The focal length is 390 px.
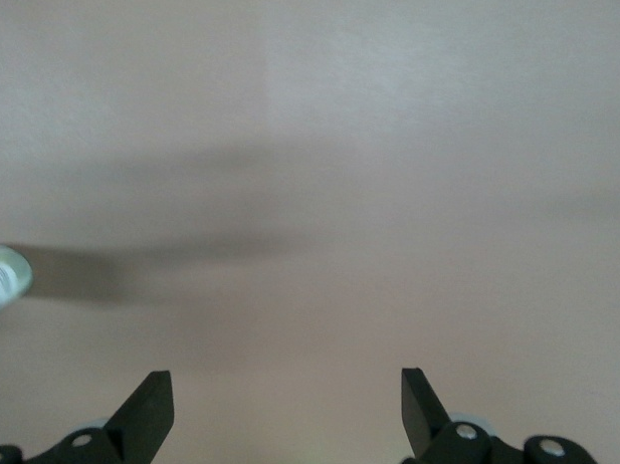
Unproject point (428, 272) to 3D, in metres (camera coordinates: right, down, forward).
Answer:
(0.159, 0.054, 0.517)

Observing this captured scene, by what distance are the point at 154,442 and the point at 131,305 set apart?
1.448 ft

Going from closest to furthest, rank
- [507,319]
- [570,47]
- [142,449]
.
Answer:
[142,449] → [570,47] → [507,319]

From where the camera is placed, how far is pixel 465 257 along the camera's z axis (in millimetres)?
511

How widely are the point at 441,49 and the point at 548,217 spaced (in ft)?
0.828

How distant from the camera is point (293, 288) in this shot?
0.523 m

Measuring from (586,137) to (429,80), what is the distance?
20.7 centimetres

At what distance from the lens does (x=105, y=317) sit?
53.4 centimetres

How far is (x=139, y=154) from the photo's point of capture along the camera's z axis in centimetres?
46.9

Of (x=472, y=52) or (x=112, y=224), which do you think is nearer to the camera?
(x=472, y=52)

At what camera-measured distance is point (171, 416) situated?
0.149 meters

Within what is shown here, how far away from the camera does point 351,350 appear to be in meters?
0.553

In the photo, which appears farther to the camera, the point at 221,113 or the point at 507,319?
the point at 507,319

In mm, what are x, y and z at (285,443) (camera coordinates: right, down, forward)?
(-38, 331, 603)

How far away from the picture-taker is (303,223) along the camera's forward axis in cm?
49.6

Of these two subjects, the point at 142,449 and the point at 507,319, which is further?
the point at 507,319

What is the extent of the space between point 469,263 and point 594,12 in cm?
31.5

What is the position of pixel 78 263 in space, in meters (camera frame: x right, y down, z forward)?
(-0.304, 0.042, 0.511)

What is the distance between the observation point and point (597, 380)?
1.873 feet

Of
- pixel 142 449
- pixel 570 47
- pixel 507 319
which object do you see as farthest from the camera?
pixel 507 319

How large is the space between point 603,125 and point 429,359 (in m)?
0.374

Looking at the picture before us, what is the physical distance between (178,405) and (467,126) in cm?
55.7

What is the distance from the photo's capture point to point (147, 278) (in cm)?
51.7
